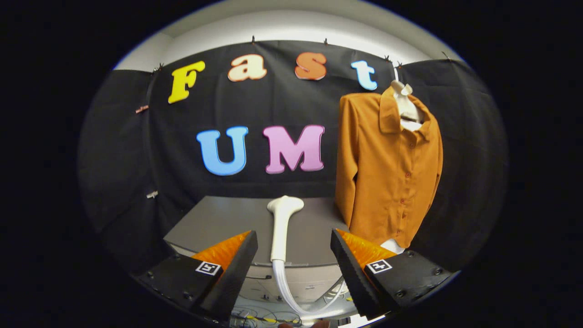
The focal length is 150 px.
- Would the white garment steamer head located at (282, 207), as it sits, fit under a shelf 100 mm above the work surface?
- Yes.
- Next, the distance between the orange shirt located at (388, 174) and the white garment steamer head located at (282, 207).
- 326 mm.
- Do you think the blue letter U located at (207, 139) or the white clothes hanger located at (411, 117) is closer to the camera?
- The white clothes hanger.
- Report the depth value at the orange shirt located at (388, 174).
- 363 mm.
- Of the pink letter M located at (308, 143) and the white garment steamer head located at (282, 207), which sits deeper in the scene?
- The pink letter M.
